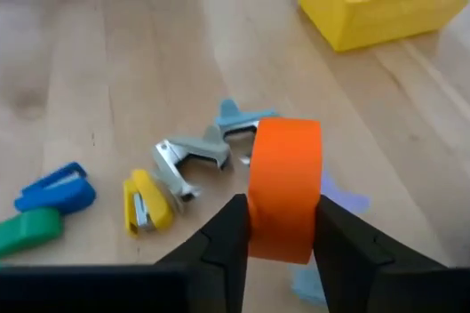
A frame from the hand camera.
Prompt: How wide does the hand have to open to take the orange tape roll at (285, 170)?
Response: 2.4 centimetres

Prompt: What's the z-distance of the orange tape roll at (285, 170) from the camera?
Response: 10.0 centimetres

